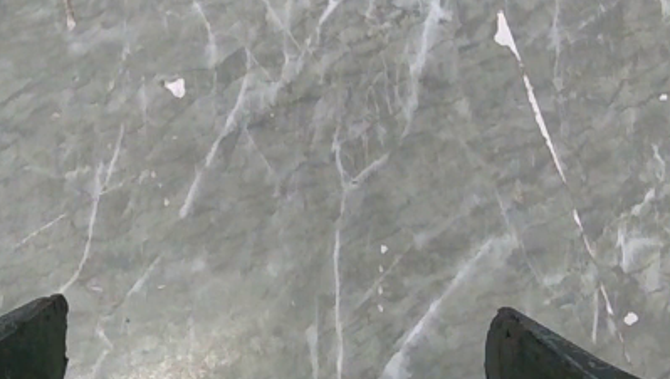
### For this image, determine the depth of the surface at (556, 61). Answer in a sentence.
It's roughly 15.7 inches from the lens.

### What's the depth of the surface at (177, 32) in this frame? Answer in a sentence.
The depth is 15.3 inches.

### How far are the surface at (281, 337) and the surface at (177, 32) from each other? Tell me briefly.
Best guess: 6.7 inches.

